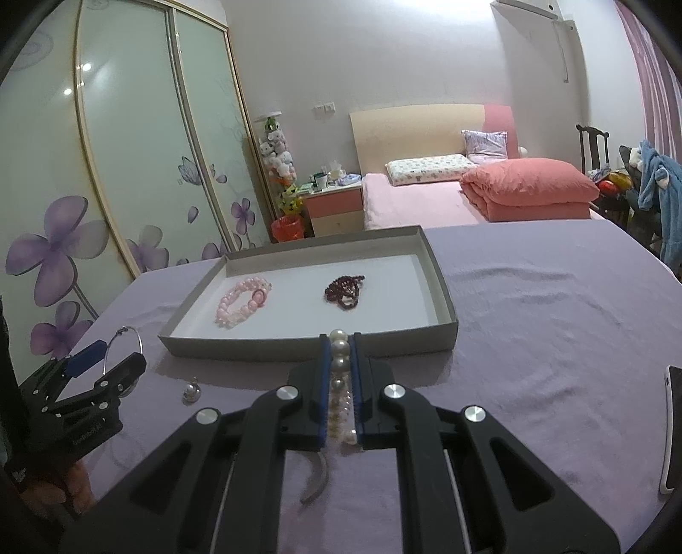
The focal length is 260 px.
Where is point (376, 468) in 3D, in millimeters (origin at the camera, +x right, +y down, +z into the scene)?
(24, 127, 139)

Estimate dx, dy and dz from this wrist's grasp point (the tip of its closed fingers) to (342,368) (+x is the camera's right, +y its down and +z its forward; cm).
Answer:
(0.0, 0.5, -1.3)

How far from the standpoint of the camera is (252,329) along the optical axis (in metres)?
0.287

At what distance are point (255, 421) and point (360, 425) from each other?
3.0 centimetres

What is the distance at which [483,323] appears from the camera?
8.81 inches

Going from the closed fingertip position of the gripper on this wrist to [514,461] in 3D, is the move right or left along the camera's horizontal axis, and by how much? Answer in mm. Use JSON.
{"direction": "right", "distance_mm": 43}

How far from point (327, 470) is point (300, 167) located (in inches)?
89.03

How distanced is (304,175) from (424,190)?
3.603 feet

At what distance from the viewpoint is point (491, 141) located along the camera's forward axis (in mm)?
1641

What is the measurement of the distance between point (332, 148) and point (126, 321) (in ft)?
6.669

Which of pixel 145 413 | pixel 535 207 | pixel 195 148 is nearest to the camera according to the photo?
pixel 145 413

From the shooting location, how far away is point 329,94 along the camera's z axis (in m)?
1.748

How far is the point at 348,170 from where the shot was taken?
2.090 meters

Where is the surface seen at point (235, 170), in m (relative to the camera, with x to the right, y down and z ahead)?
(-0.769, -0.792, 1.704)

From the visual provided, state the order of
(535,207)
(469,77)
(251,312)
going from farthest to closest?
(469,77)
(535,207)
(251,312)

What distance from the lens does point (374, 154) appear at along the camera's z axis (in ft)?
6.333

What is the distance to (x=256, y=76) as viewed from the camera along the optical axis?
165.9cm

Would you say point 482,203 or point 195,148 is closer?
point 482,203

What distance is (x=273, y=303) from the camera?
322 mm

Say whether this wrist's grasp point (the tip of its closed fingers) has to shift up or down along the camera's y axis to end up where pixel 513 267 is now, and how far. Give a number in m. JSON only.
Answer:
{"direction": "up", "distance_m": 0.049}

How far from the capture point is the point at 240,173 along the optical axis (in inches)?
70.45

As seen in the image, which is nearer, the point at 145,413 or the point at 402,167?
the point at 145,413

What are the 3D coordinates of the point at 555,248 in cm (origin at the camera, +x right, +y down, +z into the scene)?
(32.2, -4.5, 29.3)

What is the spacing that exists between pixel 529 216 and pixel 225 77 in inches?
89.57

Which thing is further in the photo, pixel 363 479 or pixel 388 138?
pixel 388 138

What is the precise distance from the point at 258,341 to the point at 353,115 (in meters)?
2.081

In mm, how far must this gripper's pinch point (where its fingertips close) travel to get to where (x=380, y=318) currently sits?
139
